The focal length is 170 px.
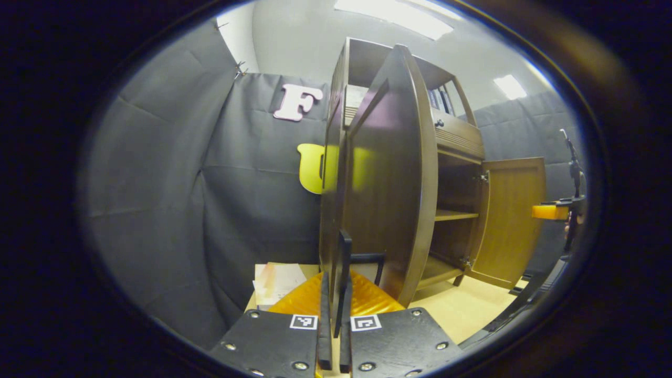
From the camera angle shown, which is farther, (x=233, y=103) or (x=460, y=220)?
(x=233, y=103)

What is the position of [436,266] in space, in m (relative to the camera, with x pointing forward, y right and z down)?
(0.593, 0.465, 0.391)

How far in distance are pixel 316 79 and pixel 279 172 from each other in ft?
3.08

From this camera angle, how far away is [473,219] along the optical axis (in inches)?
19.86

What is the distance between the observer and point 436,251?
0.71 metres

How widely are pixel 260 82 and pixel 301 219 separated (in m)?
1.06

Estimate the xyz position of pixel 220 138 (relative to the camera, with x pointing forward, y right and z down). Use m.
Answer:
(0.703, -0.611, -0.322)

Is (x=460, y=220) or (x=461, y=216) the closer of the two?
(x=461, y=216)

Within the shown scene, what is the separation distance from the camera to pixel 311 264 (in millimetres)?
866

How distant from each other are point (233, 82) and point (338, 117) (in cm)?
97.6

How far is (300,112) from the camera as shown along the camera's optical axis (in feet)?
3.05

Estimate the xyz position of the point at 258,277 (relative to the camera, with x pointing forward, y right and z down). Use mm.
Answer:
(452, -255, 331)

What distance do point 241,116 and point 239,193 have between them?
1.666 feet

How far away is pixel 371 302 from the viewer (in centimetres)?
8.2

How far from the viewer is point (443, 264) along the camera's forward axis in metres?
0.59

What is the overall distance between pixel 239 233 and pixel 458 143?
1.04m

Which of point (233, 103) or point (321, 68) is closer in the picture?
point (233, 103)

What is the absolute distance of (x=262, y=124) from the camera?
0.83m

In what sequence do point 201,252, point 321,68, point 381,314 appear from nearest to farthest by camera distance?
point 381,314
point 201,252
point 321,68

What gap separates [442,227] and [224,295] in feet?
4.08

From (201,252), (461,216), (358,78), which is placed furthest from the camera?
(358,78)

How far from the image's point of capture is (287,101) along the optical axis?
896mm

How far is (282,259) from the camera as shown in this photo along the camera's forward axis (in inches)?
32.07
